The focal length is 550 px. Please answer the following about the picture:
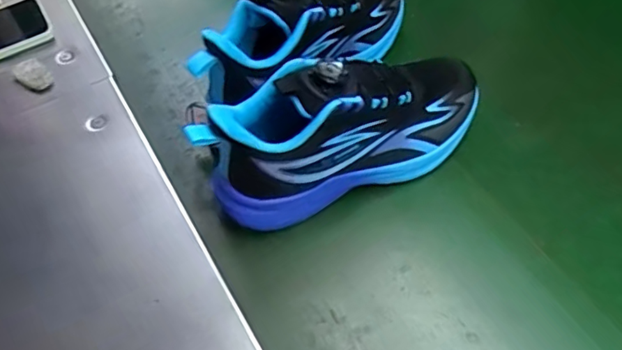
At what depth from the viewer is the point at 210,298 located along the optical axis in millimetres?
413

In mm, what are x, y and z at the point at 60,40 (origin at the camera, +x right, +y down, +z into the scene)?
(-270, -145, 588)

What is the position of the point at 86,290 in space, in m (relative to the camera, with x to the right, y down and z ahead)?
(-0.177, 0.091, 0.430)

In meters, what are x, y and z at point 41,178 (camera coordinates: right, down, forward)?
(-0.241, 0.003, 0.488)

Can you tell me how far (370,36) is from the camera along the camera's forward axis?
55.8 centimetres

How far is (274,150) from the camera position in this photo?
40.6 cm

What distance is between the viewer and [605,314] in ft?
1.398

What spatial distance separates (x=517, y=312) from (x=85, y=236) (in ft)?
1.165

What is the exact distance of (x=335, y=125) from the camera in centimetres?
41.2

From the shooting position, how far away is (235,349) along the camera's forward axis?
1.286 ft

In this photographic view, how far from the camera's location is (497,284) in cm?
43.4

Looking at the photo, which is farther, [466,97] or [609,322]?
[466,97]

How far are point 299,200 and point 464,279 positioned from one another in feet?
0.481

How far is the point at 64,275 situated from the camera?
17.27 inches

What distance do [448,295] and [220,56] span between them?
0.861ft

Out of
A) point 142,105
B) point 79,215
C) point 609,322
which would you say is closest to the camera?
point 609,322

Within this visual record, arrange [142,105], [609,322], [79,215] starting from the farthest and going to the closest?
[142,105], [79,215], [609,322]

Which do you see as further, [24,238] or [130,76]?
[130,76]

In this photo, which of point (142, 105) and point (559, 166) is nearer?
point (559, 166)

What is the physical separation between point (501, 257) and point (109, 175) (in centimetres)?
34.4

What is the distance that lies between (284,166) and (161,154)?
16.1 centimetres

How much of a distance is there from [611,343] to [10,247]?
0.482 meters

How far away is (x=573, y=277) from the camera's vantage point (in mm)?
441
